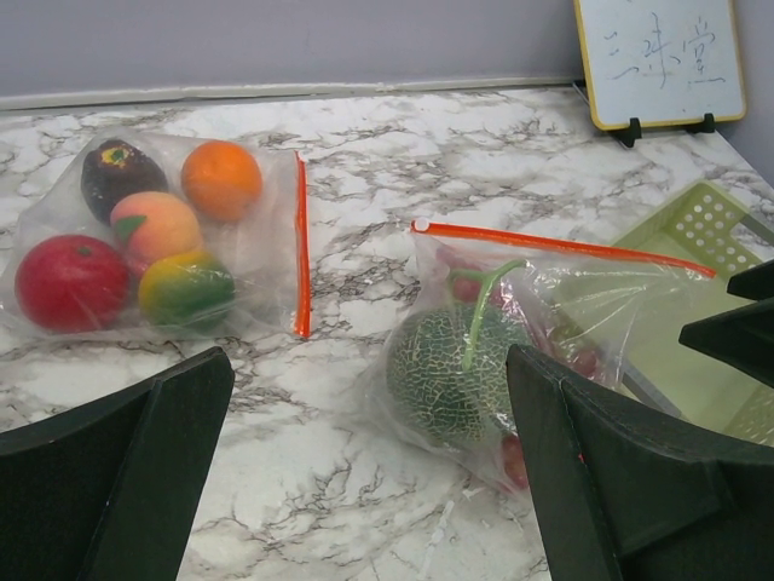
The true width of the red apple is 3.3 inches.
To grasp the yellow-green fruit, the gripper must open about 3.0 inches.
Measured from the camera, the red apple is 14.2 inches away.
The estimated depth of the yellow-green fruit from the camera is 14.5 inches.
